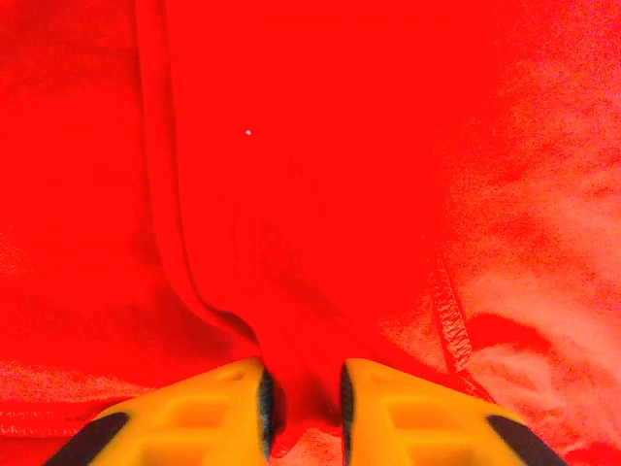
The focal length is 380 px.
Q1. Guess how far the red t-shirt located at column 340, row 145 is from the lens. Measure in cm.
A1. 10.5

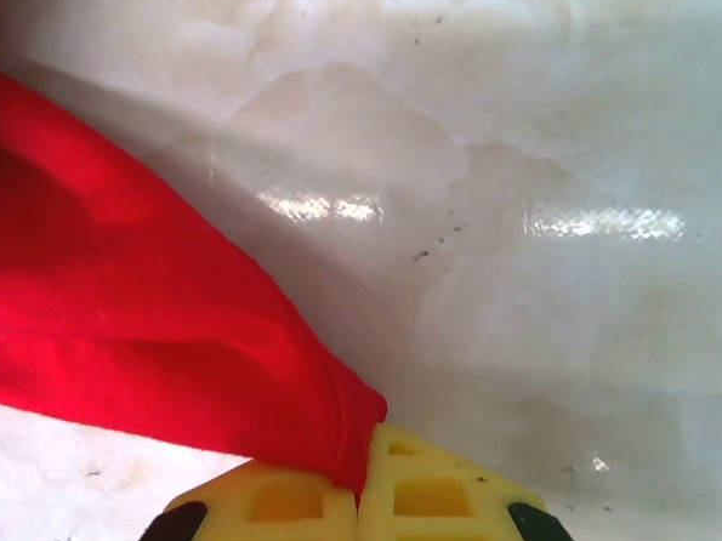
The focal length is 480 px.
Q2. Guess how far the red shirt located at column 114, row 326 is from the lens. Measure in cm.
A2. 8.8

